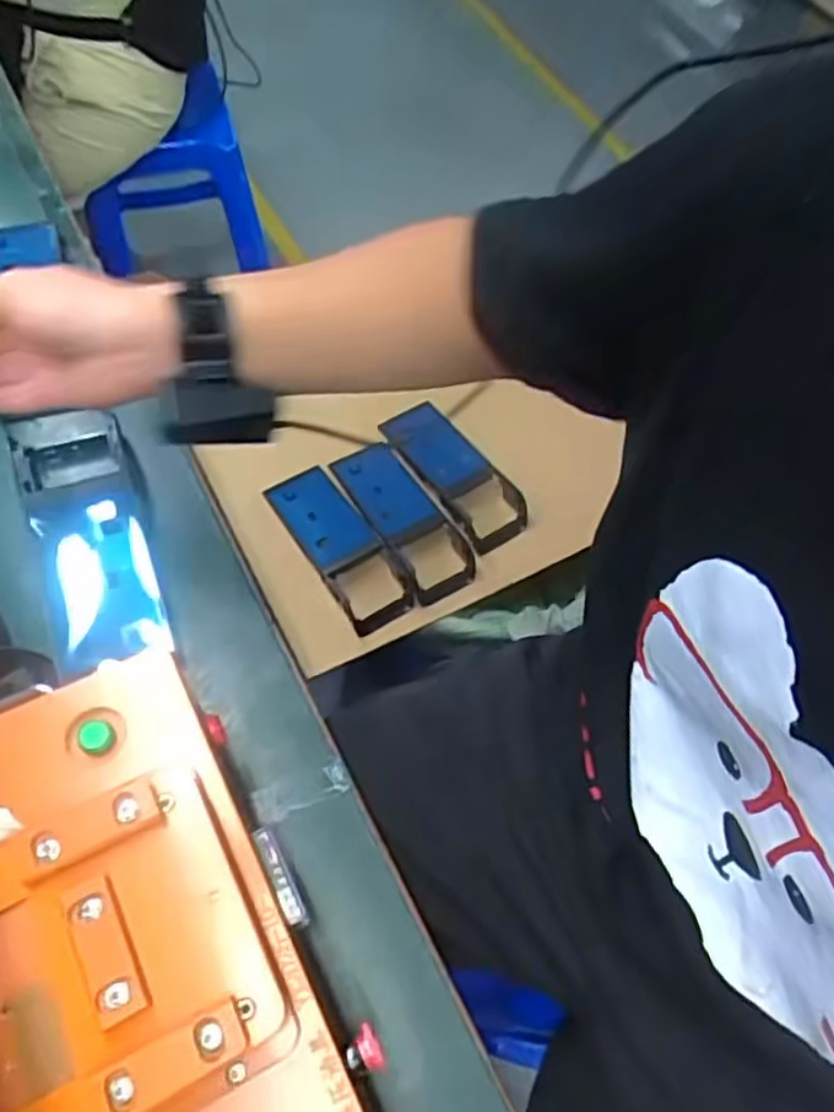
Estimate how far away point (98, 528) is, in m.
0.53
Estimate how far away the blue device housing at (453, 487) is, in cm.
91.7
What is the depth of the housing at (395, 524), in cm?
88.2
